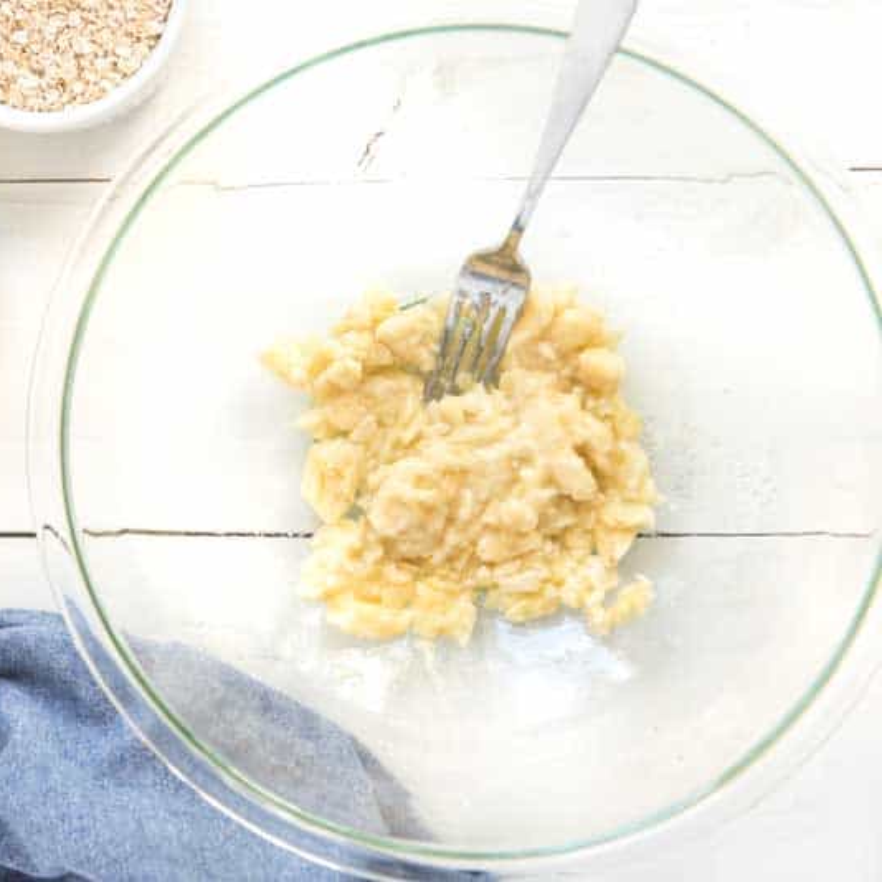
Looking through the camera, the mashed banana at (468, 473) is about 68 centimetres away.
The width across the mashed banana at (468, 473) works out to 11 centimetres.
